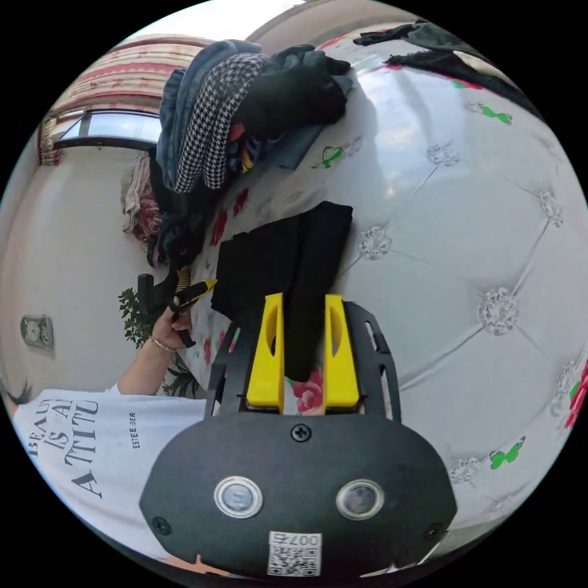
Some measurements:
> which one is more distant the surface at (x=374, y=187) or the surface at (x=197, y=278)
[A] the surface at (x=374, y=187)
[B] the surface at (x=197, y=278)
[B] the surface at (x=197, y=278)
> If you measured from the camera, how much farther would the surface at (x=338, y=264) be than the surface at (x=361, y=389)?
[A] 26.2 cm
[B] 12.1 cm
[B] 12.1 cm
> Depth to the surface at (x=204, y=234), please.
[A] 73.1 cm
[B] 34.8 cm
[A] 73.1 cm
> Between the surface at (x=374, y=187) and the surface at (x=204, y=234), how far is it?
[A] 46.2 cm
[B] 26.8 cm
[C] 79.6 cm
[C] 79.6 cm
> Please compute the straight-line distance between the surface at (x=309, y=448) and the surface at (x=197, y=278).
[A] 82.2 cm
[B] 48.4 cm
[A] 82.2 cm
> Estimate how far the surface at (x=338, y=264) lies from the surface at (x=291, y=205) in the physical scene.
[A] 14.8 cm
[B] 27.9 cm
[A] 14.8 cm
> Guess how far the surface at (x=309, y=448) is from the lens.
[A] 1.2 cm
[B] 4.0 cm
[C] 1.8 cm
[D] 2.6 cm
[B] 4.0 cm
